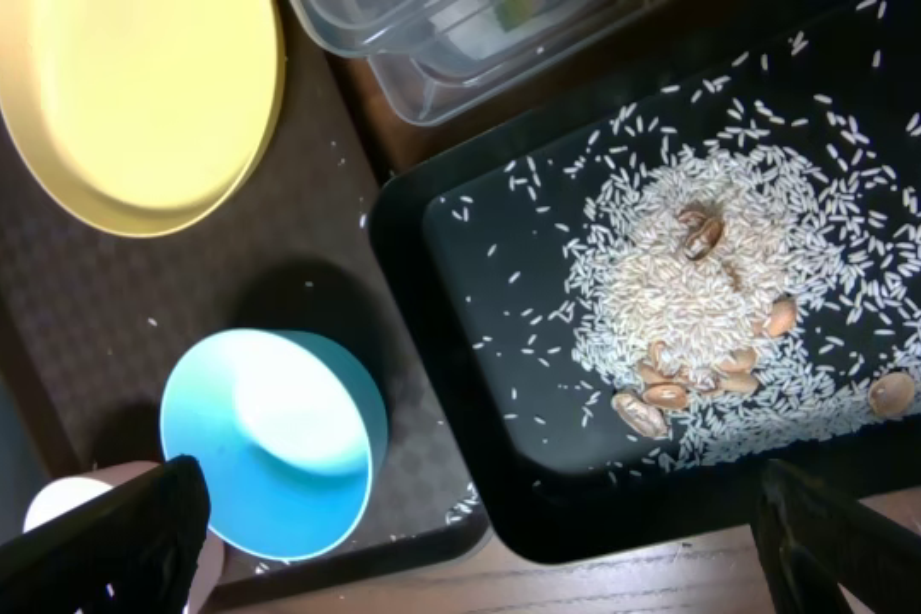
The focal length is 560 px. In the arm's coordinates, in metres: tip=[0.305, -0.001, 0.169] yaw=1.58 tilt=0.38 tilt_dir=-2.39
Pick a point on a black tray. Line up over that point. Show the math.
Black tray: at (573, 519)
Spot straight below the gripper: (573, 324)
Gap right in the picture ≈ 0.004 m
Gap up in the picture ≈ -0.097 m
Picture right, in the arm's axes = (cos(yaw), sin(yaw)) = (cos(1.58), sin(1.58)) = (-0.009, 1.000)
Picture up, in the arm's axes = (-sin(yaw), cos(yaw)) = (-1.000, -0.009)
Move = gap right · picture right + gap up · picture up = 0.004 · (-0.009, 1.000) + (-0.097) · (-1.000, -0.009) = (0.097, 0.005) m
Target = tip + move = (0.305, -0.001) + (0.097, 0.005) = (0.402, 0.004) m
Length of the move = √(0.097² + 0.005²) = 0.097 m
Already lined up (within 0.02 m)? 0.097 ≥ 0.02, so no
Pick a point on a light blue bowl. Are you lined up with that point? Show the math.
Light blue bowl: at (290, 500)
Spot straight below the gripper: (573, 324)
Gap right in the picture ≈ -0.152 m
Gap up in the picture ≈ -0.107 m
Picture right, in the arm's axes = (cos(yaw), sin(yaw)) = (cos(1.58), sin(1.58)) = (-0.009, 1.000)
Picture up, in the arm's axes = (-sin(yaw), cos(yaw)) = (-1.000, -0.009)
Move = gap right · picture right + gap up · picture up = -0.152 · (-0.009, 1.000) + (-0.107) · (-1.000, -0.009) = (0.108, -0.151) m
Target = tip + move = (0.305, -0.001) + (0.108, -0.151) = (0.413, -0.152) m
Length of the move = √(0.108² + (-0.151)²) = 0.186 m
Lined up (within 0.02 m)? 0.186 ≥ 0.02, so no
